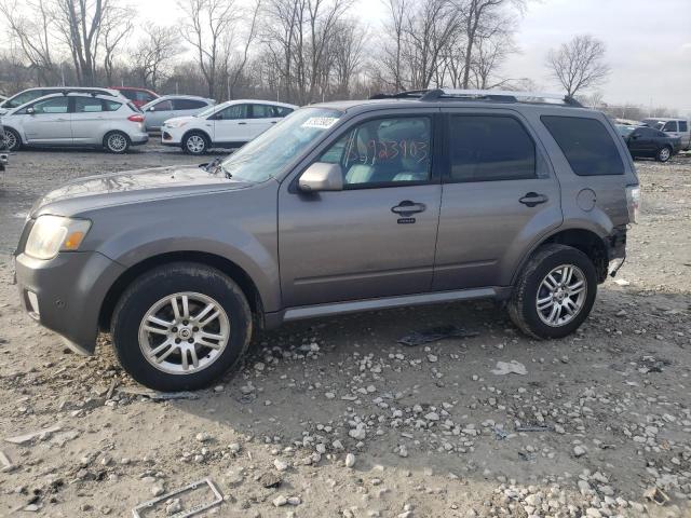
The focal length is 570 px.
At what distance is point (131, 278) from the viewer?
11.1ft

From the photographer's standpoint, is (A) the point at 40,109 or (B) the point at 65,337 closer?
(B) the point at 65,337

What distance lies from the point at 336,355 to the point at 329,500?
153cm

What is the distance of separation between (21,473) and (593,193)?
422 centimetres

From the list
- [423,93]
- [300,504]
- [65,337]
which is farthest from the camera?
[423,93]

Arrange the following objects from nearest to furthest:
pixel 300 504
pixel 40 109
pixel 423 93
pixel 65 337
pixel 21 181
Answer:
pixel 300 504 < pixel 65 337 < pixel 423 93 < pixel 21 181 < pixel 40 109

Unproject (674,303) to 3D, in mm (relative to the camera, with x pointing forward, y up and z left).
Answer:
(5477, -434, -3185)

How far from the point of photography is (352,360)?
4.04 m

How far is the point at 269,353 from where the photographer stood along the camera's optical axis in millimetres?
4082

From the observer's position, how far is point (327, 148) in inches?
147

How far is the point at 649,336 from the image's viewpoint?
4.70 m

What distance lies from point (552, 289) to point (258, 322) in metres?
2.28

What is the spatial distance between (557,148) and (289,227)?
2.27 meters

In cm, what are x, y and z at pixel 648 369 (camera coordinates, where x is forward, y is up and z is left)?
(411, -80, -220)

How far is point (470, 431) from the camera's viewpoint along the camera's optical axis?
128 inches

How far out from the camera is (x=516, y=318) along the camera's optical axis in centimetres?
441

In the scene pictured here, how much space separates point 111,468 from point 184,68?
5146 centimetres

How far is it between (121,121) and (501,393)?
579 inches

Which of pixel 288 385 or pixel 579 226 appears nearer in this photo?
pixel 288 385

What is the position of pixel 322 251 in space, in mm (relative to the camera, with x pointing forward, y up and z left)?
(3656, 45, 150)

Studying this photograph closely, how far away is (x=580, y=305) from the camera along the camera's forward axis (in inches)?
178

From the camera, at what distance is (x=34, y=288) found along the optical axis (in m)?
3.23

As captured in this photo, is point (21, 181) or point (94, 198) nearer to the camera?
point (94, 198)
